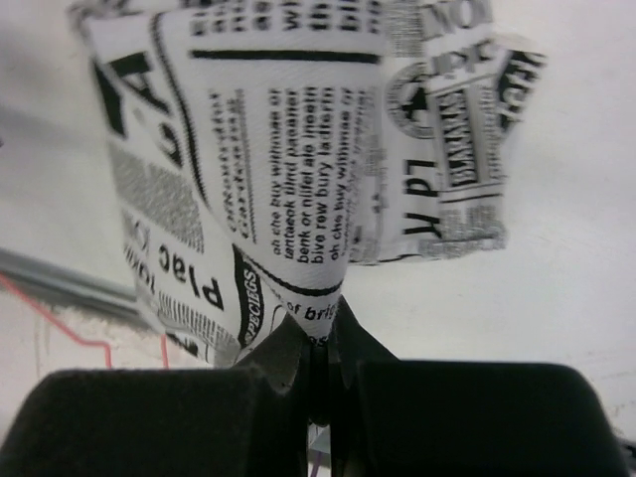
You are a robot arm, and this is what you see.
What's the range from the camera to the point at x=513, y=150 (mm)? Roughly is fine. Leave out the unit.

290

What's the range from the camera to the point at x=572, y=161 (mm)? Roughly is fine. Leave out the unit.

291

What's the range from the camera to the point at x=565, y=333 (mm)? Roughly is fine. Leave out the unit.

358

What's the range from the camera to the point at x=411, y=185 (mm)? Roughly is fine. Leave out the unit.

304

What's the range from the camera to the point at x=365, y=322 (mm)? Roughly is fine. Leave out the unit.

364

